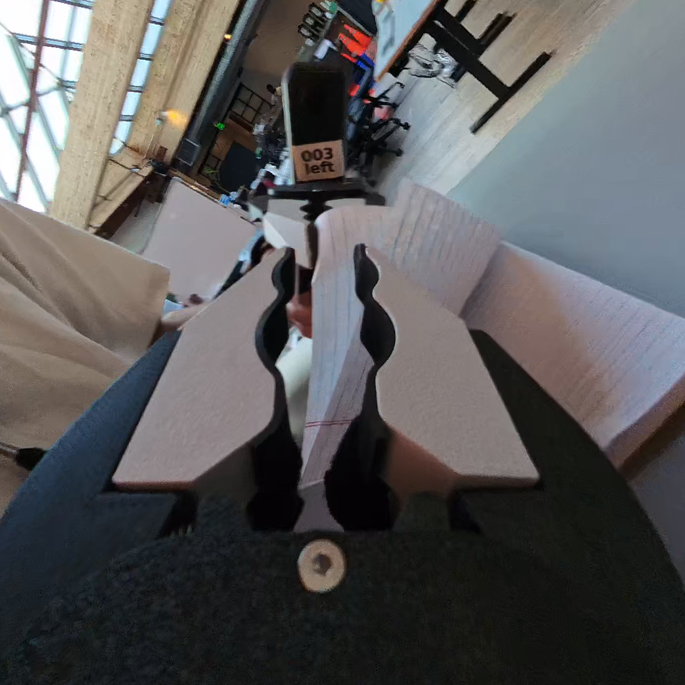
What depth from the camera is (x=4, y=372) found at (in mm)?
311

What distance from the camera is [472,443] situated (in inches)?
2.85

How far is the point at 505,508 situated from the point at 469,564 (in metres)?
0.013

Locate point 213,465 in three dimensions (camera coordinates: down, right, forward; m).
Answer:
(0.020, -0.021, 0.067)

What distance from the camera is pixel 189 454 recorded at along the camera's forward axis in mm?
69

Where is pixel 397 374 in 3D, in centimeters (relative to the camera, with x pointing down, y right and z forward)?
(0.6, 1.1, 8.4)

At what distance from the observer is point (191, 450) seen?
7.0cm

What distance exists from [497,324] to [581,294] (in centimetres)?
4.6

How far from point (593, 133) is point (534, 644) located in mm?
261

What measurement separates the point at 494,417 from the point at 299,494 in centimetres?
27.6

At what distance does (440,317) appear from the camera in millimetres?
100

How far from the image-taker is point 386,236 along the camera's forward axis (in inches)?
6.60

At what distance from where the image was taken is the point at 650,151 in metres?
0.184

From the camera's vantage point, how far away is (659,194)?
0.173 m

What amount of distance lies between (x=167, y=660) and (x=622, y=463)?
15.5 cm

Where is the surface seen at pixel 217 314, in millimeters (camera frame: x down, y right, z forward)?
(-8, -32, 99)

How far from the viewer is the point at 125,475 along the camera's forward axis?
0.066 meters
